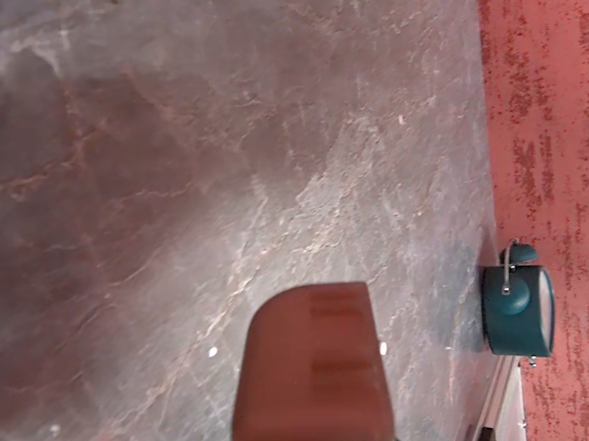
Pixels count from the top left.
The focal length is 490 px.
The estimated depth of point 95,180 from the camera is 13cm.
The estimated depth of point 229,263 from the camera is 17cm.
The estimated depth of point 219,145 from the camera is 17cm.
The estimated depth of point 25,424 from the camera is 11cm.
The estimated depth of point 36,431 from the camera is 11cm.
